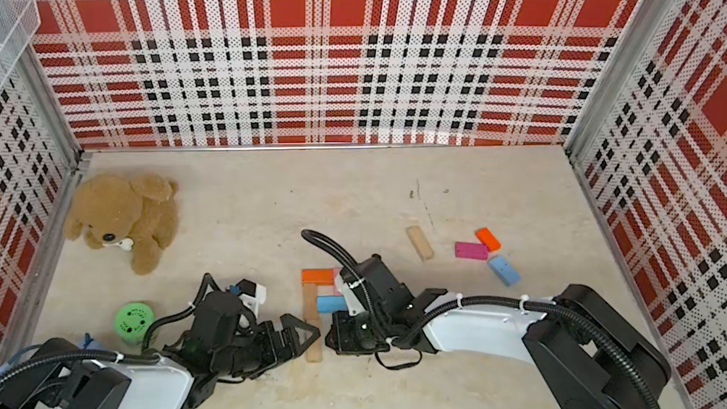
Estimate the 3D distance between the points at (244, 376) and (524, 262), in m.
0.58
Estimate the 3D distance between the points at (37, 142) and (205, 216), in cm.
39.9
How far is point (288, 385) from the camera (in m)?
0.89
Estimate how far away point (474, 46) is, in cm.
107.7
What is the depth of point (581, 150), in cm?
122.6
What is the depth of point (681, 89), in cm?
92.8
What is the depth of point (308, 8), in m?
1.00
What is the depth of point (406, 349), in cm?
68.8
